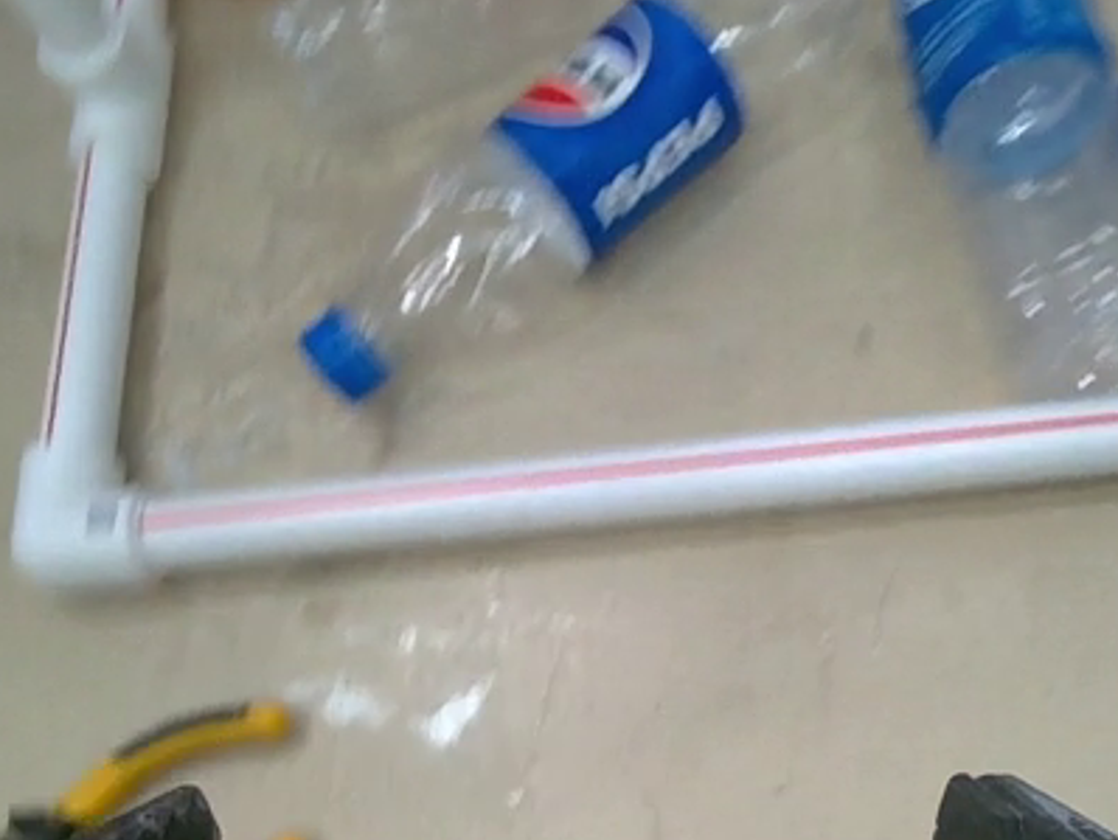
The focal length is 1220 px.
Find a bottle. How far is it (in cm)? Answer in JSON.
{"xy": [630, 119], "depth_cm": 40.4}
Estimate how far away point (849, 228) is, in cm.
44.0
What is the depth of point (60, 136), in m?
0.499
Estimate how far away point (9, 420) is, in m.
0.455
